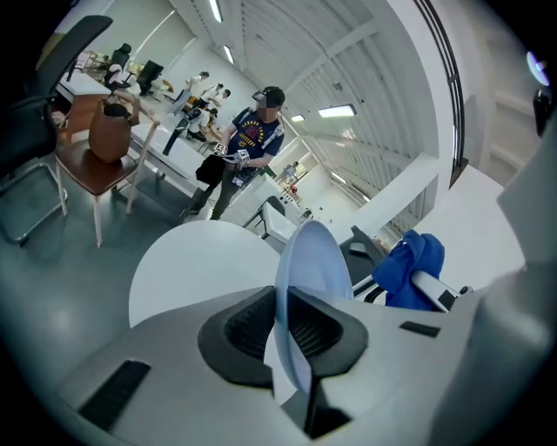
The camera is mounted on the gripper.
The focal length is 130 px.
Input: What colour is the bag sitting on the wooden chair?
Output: Brown
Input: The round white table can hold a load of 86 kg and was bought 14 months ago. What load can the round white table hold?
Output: 86 kg
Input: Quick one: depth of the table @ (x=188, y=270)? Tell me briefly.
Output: The range from the camera to the table @ (x=188, y=270) is 23.0 cm.
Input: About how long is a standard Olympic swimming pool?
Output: An Olympic swimming pool is 50 metres long.
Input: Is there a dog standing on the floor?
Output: No, there isn't.
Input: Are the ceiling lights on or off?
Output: The ceiling lights are on.
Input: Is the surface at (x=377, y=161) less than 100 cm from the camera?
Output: No
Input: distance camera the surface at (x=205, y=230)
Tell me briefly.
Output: The depth of the surface at (x=205, y=230) is 32.7 cm.
